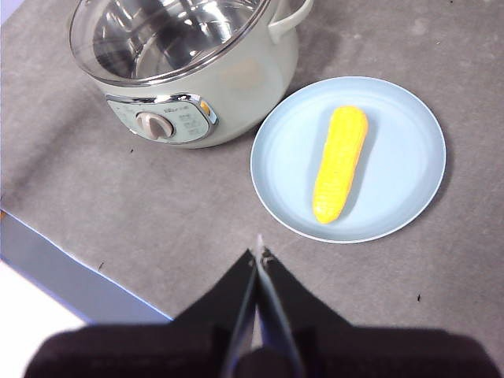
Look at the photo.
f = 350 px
To keep a tool well away from the lid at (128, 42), on which side of the yellow corn should it wait, left or right in the image?
A) right B) left
A) right
Would the lid be cut away before the middle if you cropped the photo bit by bit from its left side?
A) yes B) no
A) yes
If the items were numbered upward starting from the bottom of the picture, which of the lid or the yellow corn gets the smaller number?
A) the lid B) the yellow corn
B) the yellow corn
Is there more horizontal room between the yellow corn and the right edge of the photo than between it and the left edge?
A) yes B) no
B) no
Cropping slivers off the image's lower edge, which object is lost sooner, the yellow corn or the lid?
A) the lid B) the yellow corn
B) the yellow corn
